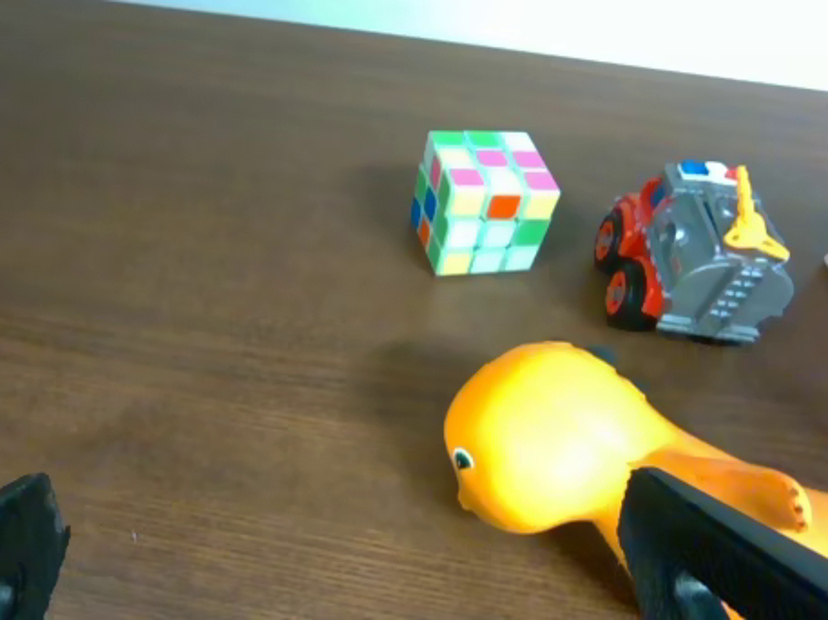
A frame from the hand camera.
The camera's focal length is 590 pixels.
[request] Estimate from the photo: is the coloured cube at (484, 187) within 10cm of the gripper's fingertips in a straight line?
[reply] Nope.
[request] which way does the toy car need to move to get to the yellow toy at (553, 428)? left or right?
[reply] Left.
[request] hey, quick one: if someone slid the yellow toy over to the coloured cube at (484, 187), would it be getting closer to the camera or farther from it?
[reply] Farther.
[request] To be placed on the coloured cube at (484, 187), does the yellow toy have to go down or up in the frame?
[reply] Up.
